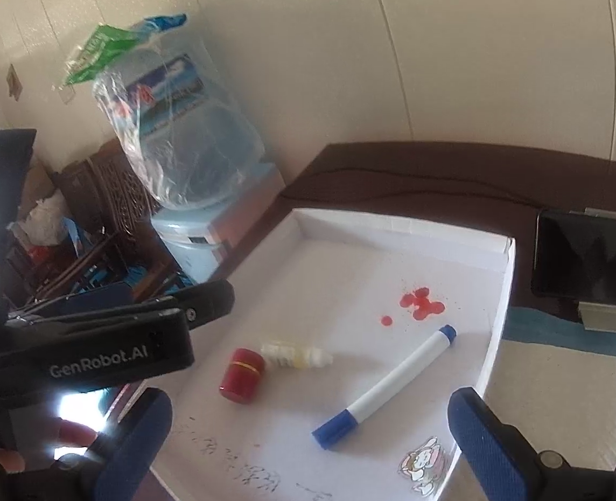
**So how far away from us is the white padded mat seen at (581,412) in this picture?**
Its depth is about 0.155 m.

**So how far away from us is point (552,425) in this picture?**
Its depth is about 0.159 m.

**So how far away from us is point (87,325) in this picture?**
Its depth is about 0.093 m.

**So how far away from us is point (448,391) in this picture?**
Its depth is about 0.210 m.

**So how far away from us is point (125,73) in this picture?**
Its depth is about 0.481 m.

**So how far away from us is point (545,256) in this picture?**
Its depth is about 0.221 m.

